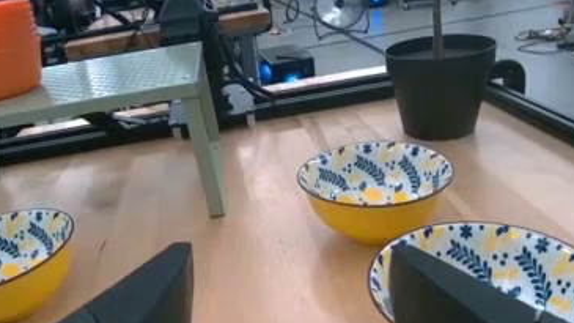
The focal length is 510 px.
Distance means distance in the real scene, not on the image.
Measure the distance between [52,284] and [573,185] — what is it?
502 millimetres

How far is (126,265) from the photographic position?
47.8cm

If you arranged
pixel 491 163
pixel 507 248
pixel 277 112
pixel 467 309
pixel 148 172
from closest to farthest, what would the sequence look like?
pixel 467 309, pixel 507 248, pixel 491 163, pixel 148 172, pixel 277 112

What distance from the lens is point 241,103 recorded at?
0.856m

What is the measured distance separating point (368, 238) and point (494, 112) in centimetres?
40.3

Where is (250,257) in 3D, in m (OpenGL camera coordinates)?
(-0.035, -0.090, -0.467)

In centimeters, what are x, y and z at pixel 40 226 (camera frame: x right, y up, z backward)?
(-23.6, -6.1, -46.1)

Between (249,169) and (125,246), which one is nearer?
(125,246)

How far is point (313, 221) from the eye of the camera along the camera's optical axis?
518 mm

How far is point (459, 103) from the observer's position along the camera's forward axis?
2.112ft

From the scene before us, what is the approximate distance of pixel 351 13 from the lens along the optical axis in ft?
13.112

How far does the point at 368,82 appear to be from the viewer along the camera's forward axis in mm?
898

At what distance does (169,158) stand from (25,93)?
0.771 feet

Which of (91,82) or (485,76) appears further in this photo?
(485,76)

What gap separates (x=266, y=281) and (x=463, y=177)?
0.878 feet

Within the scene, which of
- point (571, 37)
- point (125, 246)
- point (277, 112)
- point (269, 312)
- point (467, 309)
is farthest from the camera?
point (571, 37)

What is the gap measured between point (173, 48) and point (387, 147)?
12.78 inches

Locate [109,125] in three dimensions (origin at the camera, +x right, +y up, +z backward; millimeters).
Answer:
(-298, 60, -829)

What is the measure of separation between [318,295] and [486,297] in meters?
0.336

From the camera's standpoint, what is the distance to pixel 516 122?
0.699m

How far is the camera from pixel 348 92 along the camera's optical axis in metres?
0.869

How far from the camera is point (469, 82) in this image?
2.076 feet

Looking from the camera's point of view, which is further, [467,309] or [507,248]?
[507,248]
